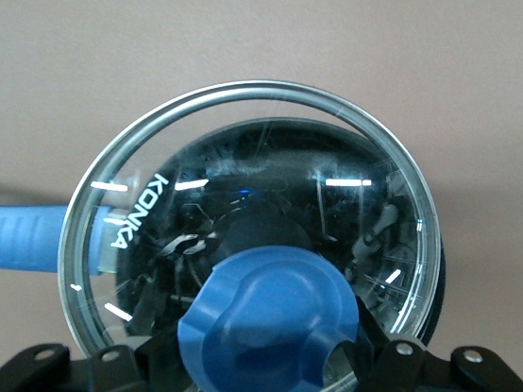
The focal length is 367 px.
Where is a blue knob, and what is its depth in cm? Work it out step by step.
Location: (269, 312)
Opposite edges: (179, 320), (358, 320)
Span in the image = 358 - 179 = 179 px
Real span ≈ 6.0 cm
Distance = focal length * real span / span in the image = 367 * 6.0 / 179 = 12.3 cm
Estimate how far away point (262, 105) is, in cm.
25.5
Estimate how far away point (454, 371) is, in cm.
10.0
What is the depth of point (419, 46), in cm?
25.6
